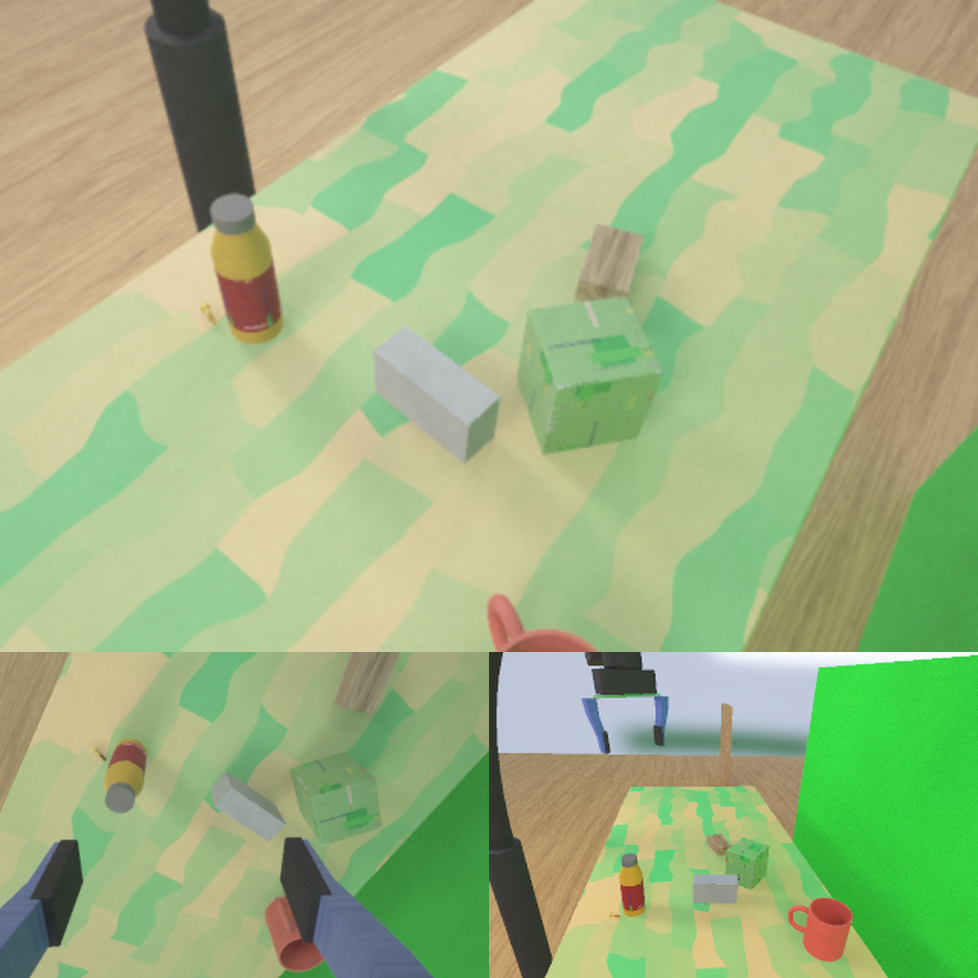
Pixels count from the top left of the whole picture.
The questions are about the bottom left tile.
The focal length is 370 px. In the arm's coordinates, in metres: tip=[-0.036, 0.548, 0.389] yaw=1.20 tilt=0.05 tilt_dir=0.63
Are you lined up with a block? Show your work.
Block: pixel (246, 807)
Going straight down, the gripper lands at: (171, 700)
Gap right in the picture ≈ 0.095 m
Gap up in the picture ≈ -0.127 m
Picture right, in the arm's axes = (cos(yaw), sin(yaw)) = (cos(1.20), sin(1.20)) = (0.362, 0.932)
Picture up, in the arm's axes = (-sin(yaw), cos(yaw)) = (-0.932, 0.362)
Move = gap right * picture right + gap up * picture up = 0.095 * (0.362, 0.932) + (-0.127) * (-0.932, 0.362) = (0.153, 0.043) m
Goal = tip + move = (-0.036, 0.548) + (0.153, 0.043) = (0.117, 0.591) m
Distance to move = sqrt(0.153^2 + 0.043^2) = 0.159 m
Lined up (within 0.02 m)? 0.159 >= 0.02, so no
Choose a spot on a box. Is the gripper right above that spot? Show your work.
Box: pixel (337, 797)
Going straight down, the gripper lands at: (171, 700)
Gap right in the picture ≈ 0.195 m
Gap up in the picture ≈ -0.098 m
Picture right, in the arm's axes = (cos(yaw), sin(yaw)) = (cos(1.20), sin(1.20)) = (0.362, 0.932)
Picture up, in the arm's axes = (-sin(yaw), cos(yaw)) = (-0.932, 0.362)
Move = gap right * picture right + gap up * picture up = 0.195 * (0.362, 0.932) + (-0.098) * (-0.932, 0.362) = (0.162, 0.146) m
Goal = tip + move = (-0.036, 0.548) + (0.162, 0.146) = (0.126, 0.694) m
Distance to move = sqrt(0.162^2 + 0.146^2) = 0.218 m
Lined up (within 0.02 m)? 0.218 >= 0.02, so no
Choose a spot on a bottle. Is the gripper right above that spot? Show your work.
Bottle: pixel (125, 775)
Going straight down, the gripper lands at: (171, 700)
Gap right in the picture ≈ -0.053 m
Gap up in the picture ≈ -0.055 m
Picture right, in the arm's axes = (cos(yaw), sin(yaw)) = (cos(1.20), sin(1.20)) = (0.362, 0.932)
Picture up, in the arm's axes = (-sin(yaw), cos(yaw)) = (-0.932, 0.362)
Move = gap right * picture right + gap up * picture up = -0.053 * (0.362, 0.932) + (-0.055) * (-0.932, 0.362) = (0.032, -0.069) m
Goal = tip + move = (-0.036, 0.548) + (0.032, -0.069) = (-0.004, 0.479) m
Distance to move = sqrt(0.032^2 + (-0.069)^2) = 0.076 m
Lined up (within 0.02 m)? 0.076 >= 0.02, so no
